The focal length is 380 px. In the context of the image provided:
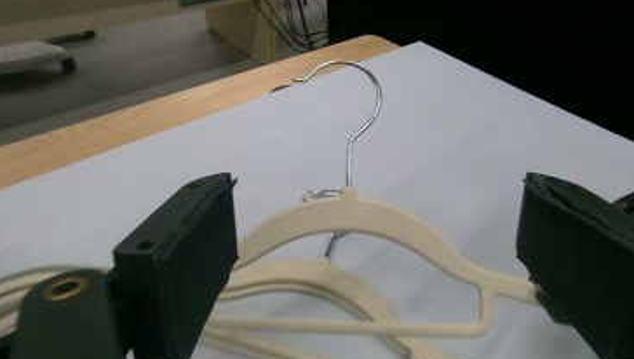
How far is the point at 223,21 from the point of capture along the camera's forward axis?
187.1 cm

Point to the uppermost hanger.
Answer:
(378, 225)

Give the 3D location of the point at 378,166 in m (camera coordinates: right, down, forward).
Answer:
(0.061, -0.013, 0.370)

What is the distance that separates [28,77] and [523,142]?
186.3 centimetres

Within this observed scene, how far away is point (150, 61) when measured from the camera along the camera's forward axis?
1.726 meters

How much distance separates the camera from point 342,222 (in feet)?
0.671

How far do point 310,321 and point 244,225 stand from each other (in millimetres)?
99

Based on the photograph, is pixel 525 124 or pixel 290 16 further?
pixel 290 16

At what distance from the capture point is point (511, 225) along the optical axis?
320mm

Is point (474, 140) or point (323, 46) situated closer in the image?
point (474, 140)

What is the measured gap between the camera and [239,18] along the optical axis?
176.0cm

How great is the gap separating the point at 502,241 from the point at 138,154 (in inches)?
13.30

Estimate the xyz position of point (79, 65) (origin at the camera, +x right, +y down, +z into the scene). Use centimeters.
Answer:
(-102.6, -49.5, 167.4)

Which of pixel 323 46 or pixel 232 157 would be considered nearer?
pixel 232 157

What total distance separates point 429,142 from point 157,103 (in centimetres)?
32.4

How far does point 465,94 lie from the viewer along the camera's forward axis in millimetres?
478

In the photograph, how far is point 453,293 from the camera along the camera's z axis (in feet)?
0.892

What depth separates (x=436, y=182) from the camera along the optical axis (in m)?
0.357
